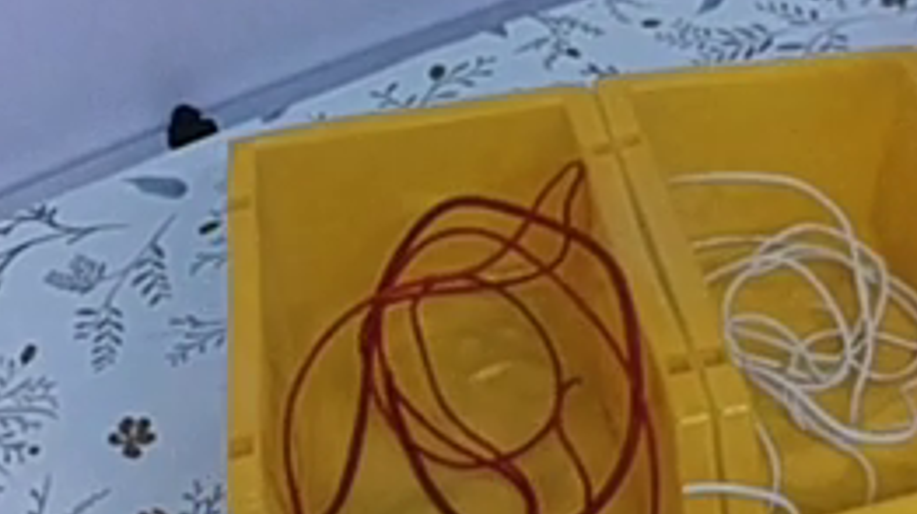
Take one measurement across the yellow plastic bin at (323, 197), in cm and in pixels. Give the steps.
Actual span: about 12.3 cm
Edges: (230, 445), (686, 353)
Span in the image = sqrt((686 - 230)^2 + (445 - 353)^2) = 465 px
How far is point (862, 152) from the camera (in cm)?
41.5
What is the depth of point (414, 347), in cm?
40.5
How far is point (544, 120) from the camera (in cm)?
37.9
